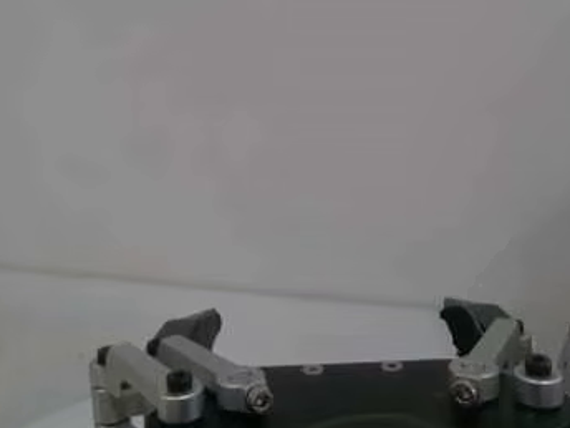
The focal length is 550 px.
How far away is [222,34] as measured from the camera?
54.3cm

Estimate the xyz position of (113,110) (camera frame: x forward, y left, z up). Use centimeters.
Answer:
(57.8, 18.1, 11.0)

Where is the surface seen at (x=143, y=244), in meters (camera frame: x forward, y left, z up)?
(0.620, 0.158, -0.034)

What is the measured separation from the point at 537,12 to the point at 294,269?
35.9 centimetres

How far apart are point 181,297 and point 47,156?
8.38 inches

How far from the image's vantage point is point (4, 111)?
1.940 feet

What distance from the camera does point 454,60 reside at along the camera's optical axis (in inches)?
20.67

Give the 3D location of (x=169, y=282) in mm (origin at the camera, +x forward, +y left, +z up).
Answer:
(631, 130, -78)

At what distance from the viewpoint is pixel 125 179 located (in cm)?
60.0

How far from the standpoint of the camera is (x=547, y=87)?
0.522 metres

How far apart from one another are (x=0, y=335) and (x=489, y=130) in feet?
1.639

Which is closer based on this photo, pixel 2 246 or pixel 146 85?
pixel 146 85

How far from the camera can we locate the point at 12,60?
0.574 meters

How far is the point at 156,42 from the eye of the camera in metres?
0.553

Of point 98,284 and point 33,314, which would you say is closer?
point 33,314

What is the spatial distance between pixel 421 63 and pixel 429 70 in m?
0.011

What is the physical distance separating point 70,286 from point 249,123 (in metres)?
0.264

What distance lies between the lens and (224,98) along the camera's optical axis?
1.845ft

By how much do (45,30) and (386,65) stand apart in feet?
1.156

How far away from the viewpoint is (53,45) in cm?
56.6

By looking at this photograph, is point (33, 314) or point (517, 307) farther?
point (517, 307)
